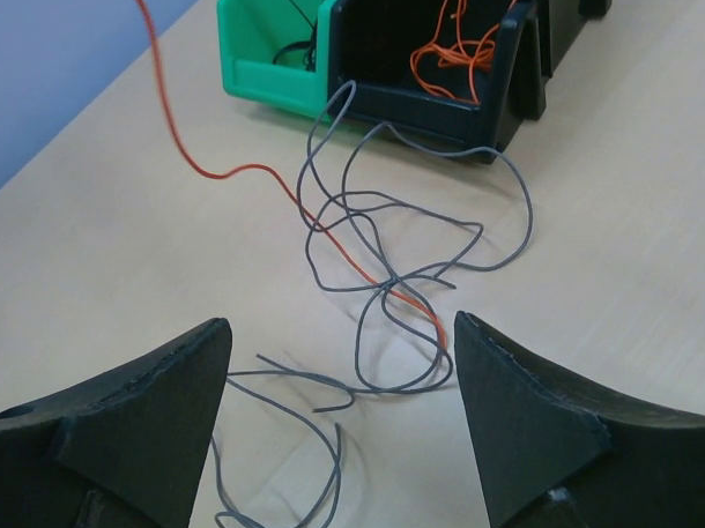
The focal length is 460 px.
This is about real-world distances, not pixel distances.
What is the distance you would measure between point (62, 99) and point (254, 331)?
1.573 ft

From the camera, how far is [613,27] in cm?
28.0

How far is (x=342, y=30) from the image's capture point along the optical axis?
263 mm

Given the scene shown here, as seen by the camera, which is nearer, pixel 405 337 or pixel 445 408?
pixel 445 408

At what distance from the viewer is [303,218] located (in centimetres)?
30.7

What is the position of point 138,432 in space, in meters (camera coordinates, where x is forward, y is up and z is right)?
(0.087, -0.032, -0.041)

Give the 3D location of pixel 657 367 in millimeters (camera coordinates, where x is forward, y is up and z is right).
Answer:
(185, -43, 125)

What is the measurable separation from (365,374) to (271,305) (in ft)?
0.264

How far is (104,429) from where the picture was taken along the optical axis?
7.6cm

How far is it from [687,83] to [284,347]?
0.864 ft

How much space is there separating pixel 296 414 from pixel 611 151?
0.218 meters

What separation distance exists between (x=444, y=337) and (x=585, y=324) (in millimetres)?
65

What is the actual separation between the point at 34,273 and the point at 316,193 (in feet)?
0.934

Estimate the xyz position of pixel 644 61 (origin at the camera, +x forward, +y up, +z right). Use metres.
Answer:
(0.259, 0.116, 0.168)

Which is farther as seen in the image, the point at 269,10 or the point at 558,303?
the point at 269,10

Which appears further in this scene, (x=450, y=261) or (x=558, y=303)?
(x=450, y=261)

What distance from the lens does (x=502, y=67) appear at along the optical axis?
21.2cm

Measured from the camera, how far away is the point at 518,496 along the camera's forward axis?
3.57 inches

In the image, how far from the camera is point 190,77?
18.46 inches

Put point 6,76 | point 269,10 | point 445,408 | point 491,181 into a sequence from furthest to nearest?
point 6,76, point 269,10, point 491,181, point 445,408

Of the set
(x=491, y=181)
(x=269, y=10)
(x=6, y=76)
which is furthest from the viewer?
(x=6, y=76)

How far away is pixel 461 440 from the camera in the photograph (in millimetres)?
202

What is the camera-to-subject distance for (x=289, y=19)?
0.357 meters
